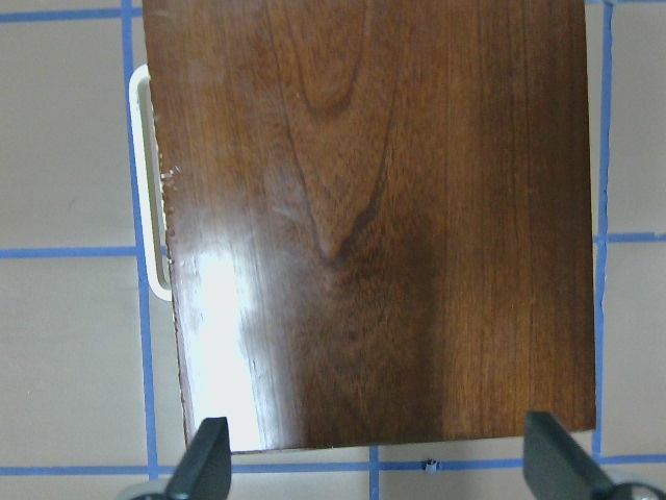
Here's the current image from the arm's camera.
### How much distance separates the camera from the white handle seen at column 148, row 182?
0.346 m

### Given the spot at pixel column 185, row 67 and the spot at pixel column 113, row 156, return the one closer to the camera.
The spot at pixel column 185, row 67

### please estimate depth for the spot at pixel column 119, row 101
0.496 m

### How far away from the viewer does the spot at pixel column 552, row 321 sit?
0.298 m

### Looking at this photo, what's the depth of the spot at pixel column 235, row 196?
0.291 m

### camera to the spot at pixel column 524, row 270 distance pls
0.295 m

